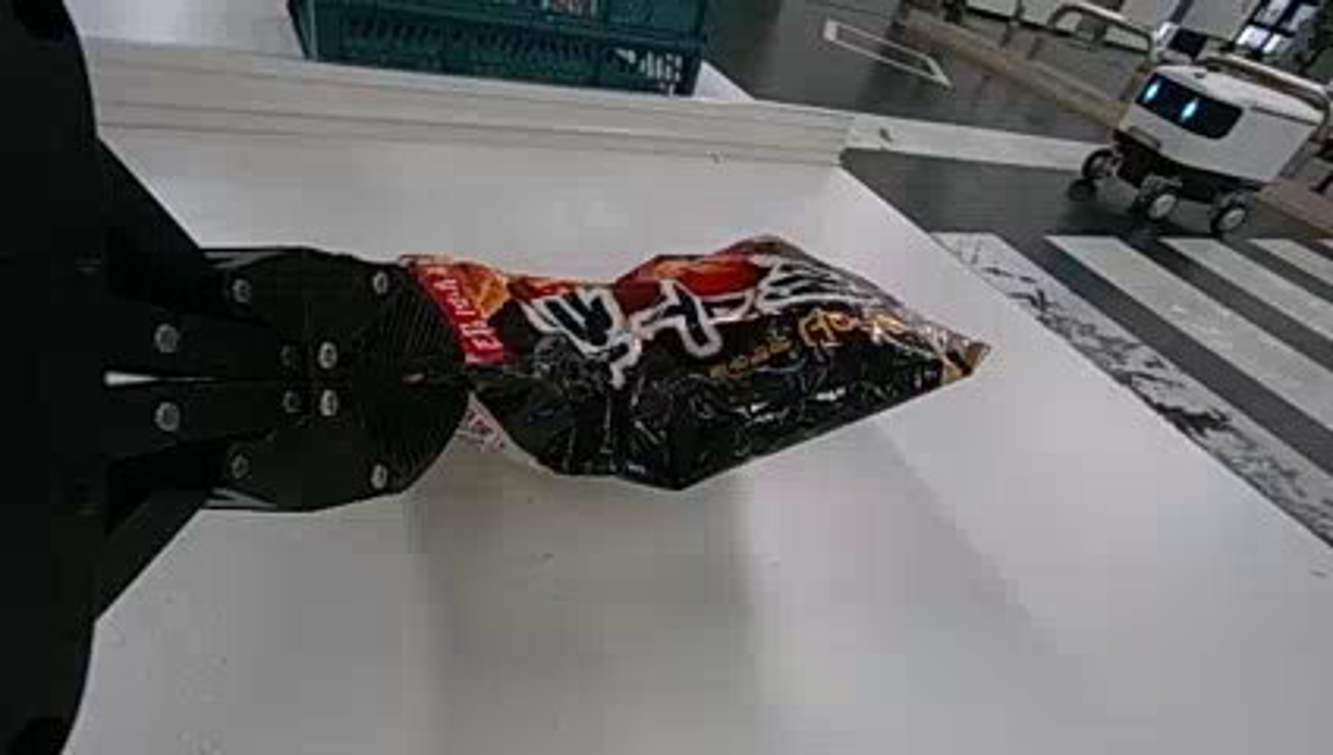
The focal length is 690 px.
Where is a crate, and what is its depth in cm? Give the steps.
Pixel: (580, 42)
Opposite edges: (303, 47), (702, 47)
Apparent size = 702 - 303 = 399 px
True size ≈ 29.1 cm
Distance = focal length · true size / apparent size = 690 · 29.1 / 399 = 50.3 cm
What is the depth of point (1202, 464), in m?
0.38
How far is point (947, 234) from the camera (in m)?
2.72
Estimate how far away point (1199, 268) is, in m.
3.22
